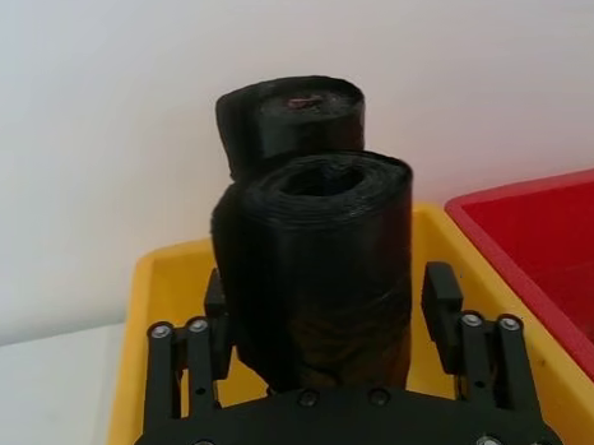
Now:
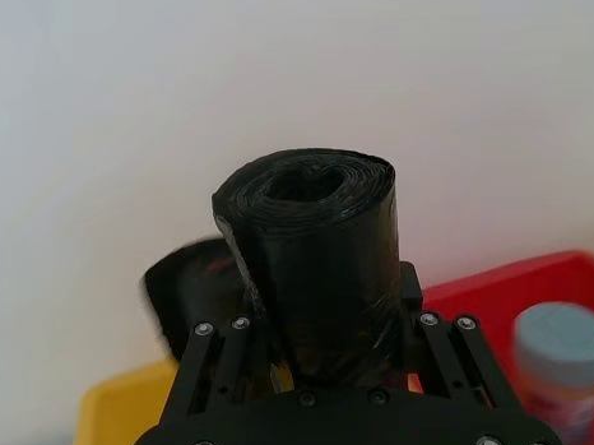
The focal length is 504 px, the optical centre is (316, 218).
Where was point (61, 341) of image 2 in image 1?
[115, 209]
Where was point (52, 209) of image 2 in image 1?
[111, 54]
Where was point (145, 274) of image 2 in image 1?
[216, 101]
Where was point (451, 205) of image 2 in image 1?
[543, 96]
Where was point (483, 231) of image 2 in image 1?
[574, 131]
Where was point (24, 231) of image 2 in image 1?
[81, 78]
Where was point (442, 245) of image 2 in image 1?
[527, 142]
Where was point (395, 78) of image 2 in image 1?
out of view
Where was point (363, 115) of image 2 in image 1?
out of view
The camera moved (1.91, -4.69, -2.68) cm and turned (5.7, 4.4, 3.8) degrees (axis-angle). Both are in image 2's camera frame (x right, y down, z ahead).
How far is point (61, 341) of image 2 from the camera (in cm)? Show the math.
In image 1: (115, 209)
Lens distortion: small
Without the rotation = (115, 209) rotated by (-5.7, -4.4, -3.8) degrees = (69, 275)
Parallax in y = 275 − 341 = -66 px
Pixels from centre = 275 − 218 = 57 px
Depth = (focal length × move down − pixels from centre × move ahead) ÷ parallax = (504 × (-4.69) − 57 × (-2.68)) ÷ (-66) = (-2363.76 − (-152.76)) ÷ (-66) = -2211 ÷ (-66) = 33.5 cm
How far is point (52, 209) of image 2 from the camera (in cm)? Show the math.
In image 1: (111, 54)
Lens distortion: small
Without the rotation = (111, 54) rotated by (-5.7, -4.4, -3.8) degrees = (61, 118)
Parallax in y = 118 − 209 = -91 px
Pixels from centre = 118 − 218 = -100 px
Depth = (focal length × move down − pixels from centre × move ahead) ÷ parallax = (504 × (-4.69) − (-100) × (-2.68)) ÷ (-91) = (-2363.76 − 268) ÷ (-91) = -2631.76 ÷ (-91) = 28.9 cm
